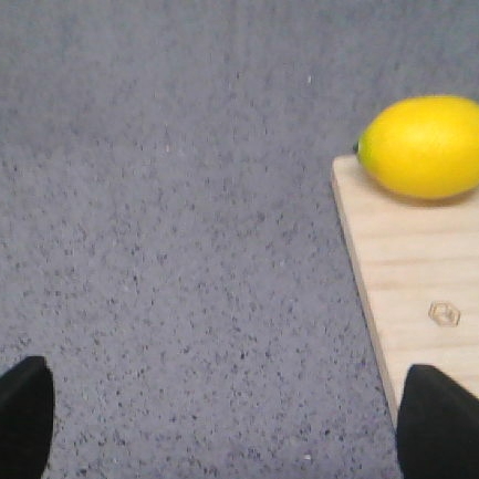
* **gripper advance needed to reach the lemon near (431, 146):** 223 millimeters.
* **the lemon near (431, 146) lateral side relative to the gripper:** Right.
